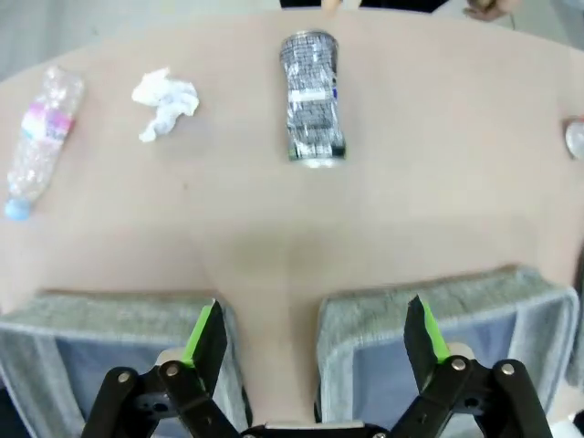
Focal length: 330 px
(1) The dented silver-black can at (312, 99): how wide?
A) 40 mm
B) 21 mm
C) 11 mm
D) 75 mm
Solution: A
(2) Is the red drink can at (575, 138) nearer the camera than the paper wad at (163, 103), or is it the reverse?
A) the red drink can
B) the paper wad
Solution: B
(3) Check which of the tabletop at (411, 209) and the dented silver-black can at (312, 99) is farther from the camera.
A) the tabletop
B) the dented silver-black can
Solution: A
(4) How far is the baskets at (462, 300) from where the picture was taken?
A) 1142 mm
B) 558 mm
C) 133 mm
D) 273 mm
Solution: D
